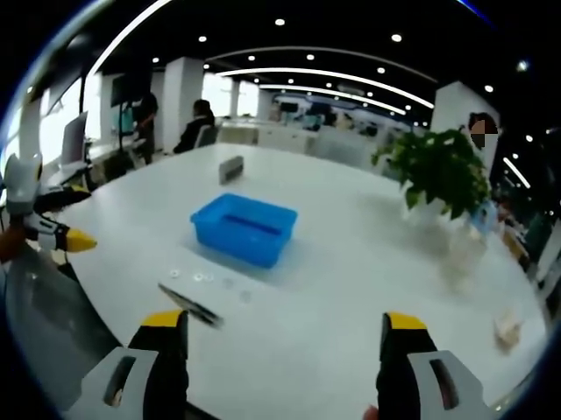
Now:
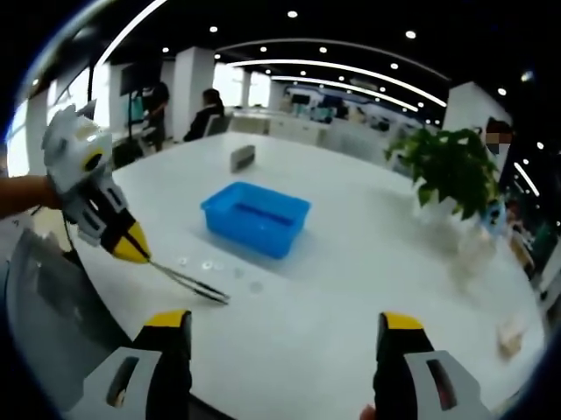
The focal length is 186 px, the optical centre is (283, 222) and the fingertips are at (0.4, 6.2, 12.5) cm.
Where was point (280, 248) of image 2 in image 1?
[269, 257]
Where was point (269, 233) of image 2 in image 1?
[258, 243]
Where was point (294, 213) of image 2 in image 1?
[282, 222]
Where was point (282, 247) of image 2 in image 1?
[271, 256]
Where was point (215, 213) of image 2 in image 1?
[204, 226]
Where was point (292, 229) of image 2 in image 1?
[280, 238]
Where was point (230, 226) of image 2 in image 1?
[219, 237]
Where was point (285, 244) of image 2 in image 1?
[274, 253]
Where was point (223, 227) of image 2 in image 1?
[212, 239]
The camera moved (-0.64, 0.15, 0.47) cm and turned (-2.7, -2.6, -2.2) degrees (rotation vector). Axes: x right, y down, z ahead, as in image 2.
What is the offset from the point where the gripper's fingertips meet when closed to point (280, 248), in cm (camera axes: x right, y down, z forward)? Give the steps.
Same point in image 1: (269, 257)
Lens distortion: small
Without the rotation = (269, 257) rotated by (2.7, 2.6, 2.2) degrees = (276, 248)
Disparity in x = 276 - 280 = -4 px, too small to triangulate
Estimated depth ≈ 28.1 cm
Right of the camera ≈ -0.3 cm
Down from the camera ≈ 3.9 cm
Offset = (right, down, depth) - fingertips = (-0.3, 3.9, 28.1) - (0.4, 6.2, 12.5) = (-0.7, -2.3, 15.6) cm
If I closed now, would that point be between the fingertips? no
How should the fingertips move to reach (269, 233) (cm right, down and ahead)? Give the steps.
Same point in image 1: (258, 243)
Lens distortion: small
Without the rotation = (258, 243) rotated by (2.7, 2.6, 2.2) degrees = (266, 233)
Disparity in x = 266 - 269 = -3 px, too small to triangulate
Estimated depth ≈ 27.2 cm
Right of the camera = (x - centre x) · depth / focal length = (269 - 283) · 27.2 / 186 = -2.0 cm
Down from the camera = (y - centre y) · depth / focal length = (233 - 222) · 27.2 / 186 = 1.6 cm
Offset = (right, down, depth) - fingertips = (-2.0, 1.6, 27.2) - (0.4, 6.2, 12.5) = (-2.4, -4.6, 14.7) cm
If I closed now, would that point be between the fingertips? no
